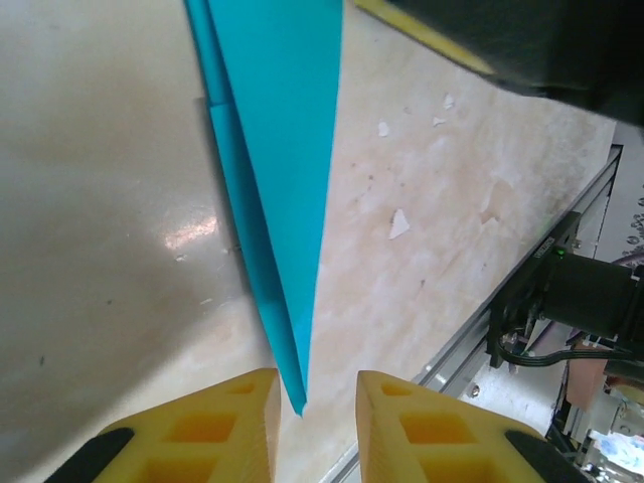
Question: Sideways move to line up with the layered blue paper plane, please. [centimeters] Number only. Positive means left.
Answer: 1.2

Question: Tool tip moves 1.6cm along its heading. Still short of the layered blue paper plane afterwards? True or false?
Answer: true

